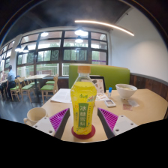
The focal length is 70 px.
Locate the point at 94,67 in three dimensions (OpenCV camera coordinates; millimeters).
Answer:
(180, -307, 1184)

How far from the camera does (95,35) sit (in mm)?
2678

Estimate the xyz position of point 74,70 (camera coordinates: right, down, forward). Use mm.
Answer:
(-196, -252, 1194)

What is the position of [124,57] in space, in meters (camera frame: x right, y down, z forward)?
(1.274, -0.827, 1.648)

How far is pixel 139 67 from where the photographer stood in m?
1.062

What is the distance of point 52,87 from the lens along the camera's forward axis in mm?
1785

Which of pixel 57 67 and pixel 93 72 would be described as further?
pixel 57 67

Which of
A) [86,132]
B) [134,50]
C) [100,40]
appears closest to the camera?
[86,132]

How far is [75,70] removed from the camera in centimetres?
119.3

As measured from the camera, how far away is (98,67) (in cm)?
118.7

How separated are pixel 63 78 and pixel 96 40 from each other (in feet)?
8.137

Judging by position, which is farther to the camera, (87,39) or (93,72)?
(87,39)

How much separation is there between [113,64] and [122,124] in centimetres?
288.3

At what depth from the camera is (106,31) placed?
7.663ft

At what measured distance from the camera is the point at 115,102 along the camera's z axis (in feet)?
1.393

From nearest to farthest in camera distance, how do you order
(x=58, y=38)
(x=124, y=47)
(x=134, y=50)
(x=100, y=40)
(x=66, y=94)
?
(x=66, y=94) → (x=134, y=50) → (x=124, y=47) → (x=58, y=38) → (x=100, y=40)

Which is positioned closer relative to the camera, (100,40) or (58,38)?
(58,38)

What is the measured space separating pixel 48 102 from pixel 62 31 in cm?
351.5

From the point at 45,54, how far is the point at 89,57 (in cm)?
225.5

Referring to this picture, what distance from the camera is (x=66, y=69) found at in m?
3.044

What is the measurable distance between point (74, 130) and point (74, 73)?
110.7 cm

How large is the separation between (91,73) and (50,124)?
1176 mm

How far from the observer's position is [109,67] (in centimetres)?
119.1
